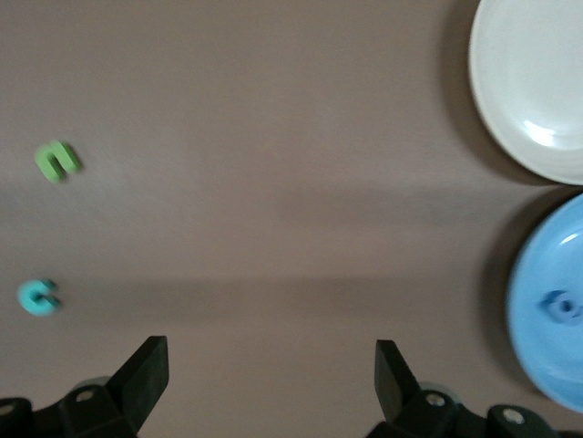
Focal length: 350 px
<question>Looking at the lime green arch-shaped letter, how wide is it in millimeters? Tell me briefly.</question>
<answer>Close to 28mm.</answer>
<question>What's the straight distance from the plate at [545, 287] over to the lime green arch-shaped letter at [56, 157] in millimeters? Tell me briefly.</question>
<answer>~414mm</answer>
